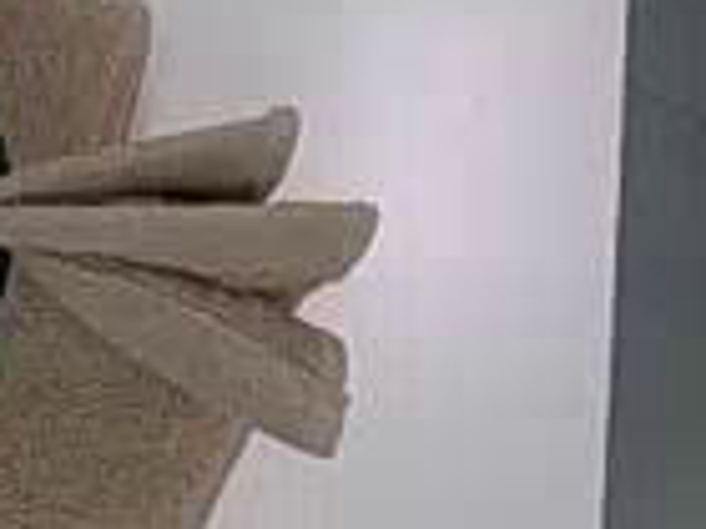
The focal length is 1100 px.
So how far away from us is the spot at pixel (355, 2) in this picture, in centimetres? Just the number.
45.5

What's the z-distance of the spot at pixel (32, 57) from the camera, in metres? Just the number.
0.330

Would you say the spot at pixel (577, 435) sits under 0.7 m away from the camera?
yes

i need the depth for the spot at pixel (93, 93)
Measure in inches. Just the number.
13.3

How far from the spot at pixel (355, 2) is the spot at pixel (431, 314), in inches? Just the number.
5.3

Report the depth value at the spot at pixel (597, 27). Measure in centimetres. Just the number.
54.5

